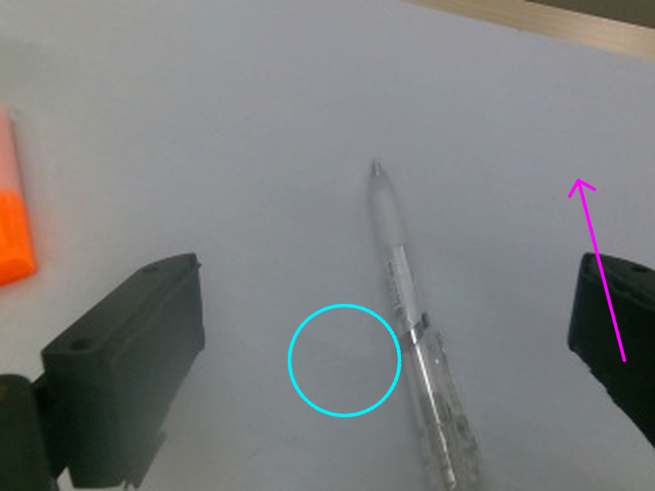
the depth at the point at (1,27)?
30.2 centimeters
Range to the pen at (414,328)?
15.9 centimeters
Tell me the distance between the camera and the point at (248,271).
17.7 centimeters
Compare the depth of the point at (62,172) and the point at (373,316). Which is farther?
The point at (62,172)
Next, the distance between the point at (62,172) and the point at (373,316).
16.2 centimeters
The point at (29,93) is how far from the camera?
25.5 centimeters
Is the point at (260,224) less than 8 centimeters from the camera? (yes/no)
No
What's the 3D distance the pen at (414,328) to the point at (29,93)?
24.9 centimeters
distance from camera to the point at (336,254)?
18.1 centimeters
